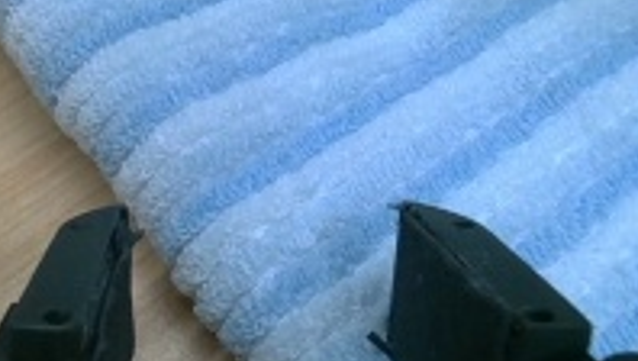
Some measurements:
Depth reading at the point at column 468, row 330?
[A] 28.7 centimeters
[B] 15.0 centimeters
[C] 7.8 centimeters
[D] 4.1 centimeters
[C] 7.8 centimeters
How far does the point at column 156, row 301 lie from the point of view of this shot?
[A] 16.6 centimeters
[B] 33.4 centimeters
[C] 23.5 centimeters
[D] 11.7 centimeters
[D] 11.7 centimeters
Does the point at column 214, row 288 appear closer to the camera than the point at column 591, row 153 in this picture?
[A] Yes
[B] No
[A] Yes
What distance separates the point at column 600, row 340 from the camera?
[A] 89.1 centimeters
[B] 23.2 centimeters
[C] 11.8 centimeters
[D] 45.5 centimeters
[C] 11.8 centimeters
